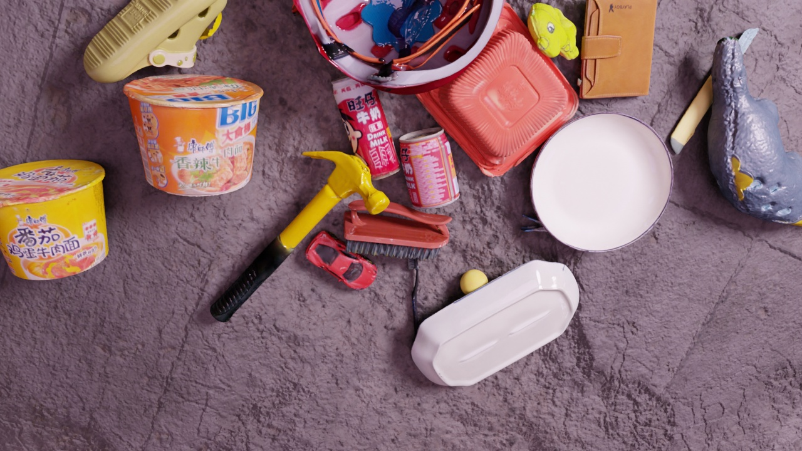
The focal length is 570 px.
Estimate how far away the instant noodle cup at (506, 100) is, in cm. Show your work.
Opposite edges: (454, 140), (547, 57)
Actual span ~ 15.9 cm
Apparent span = sqrt((547 - 454)**2 + (140 - 57)**2) = 125 px
Depth = focal length * actual span / apparent span = 570 * 15.9 / 125 = 72.5 cm
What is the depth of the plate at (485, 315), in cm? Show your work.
Opposite edges: (418, 369), (576, 281)
Actual span ~ 26.3 cm
Apparent span = sqrt((576 - 418)**2 + (369 - 281)**2) = 181 px
Depth = focal length * actual span / apparent span = 570 * 26.3 / 181 = 82.8 cm
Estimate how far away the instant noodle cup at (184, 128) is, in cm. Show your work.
Opposite edges: (123, 92), (262, 92)
Actual span ~ 16.4 cm
Apparent span = 262 - 123 = 139 px
Depth = focal length * actual span / apparent span = 570 * 16.4 / 139 = 67.3 cm
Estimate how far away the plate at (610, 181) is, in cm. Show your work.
Opposite edges: (530, 181), (672, 181)
Actual span ~ 19.6 cm
Apparent span = 672 - 530 = 142 px
Depth = focal length * actual span / apparent span = 570 * 19.6 / 142 = 78.7 cm
